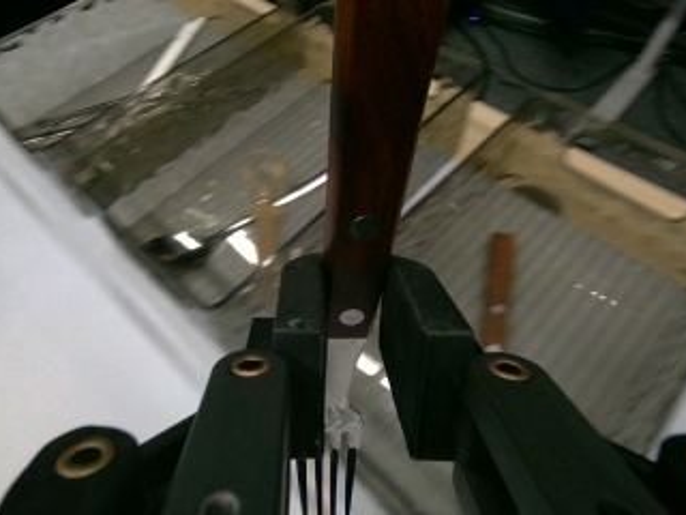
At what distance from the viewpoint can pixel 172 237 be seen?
1.148ft

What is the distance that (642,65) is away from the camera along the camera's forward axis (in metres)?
1.448

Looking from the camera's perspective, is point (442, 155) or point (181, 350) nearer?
point (181, 350)

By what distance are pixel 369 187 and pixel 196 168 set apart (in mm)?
342

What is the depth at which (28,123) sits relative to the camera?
1.388 feet

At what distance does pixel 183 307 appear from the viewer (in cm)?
32.0

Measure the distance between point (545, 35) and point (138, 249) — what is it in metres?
1.622

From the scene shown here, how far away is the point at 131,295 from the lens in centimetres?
32.5

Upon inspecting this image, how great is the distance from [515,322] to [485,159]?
0.111 meters

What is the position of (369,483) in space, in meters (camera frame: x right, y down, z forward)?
(0.014, 0.124, 0.257)

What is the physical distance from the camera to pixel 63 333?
31.0 cm

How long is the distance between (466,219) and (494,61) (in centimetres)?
135.3

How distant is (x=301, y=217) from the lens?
35.9 cm

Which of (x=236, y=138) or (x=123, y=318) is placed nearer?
(x=123, y=318)

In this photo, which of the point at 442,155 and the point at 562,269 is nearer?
the point at 562,269

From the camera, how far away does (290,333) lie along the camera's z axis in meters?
0.072

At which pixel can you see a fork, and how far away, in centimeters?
[378,162], 7.6 centimeters

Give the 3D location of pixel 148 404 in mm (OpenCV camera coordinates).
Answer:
(-122, 93, 284)
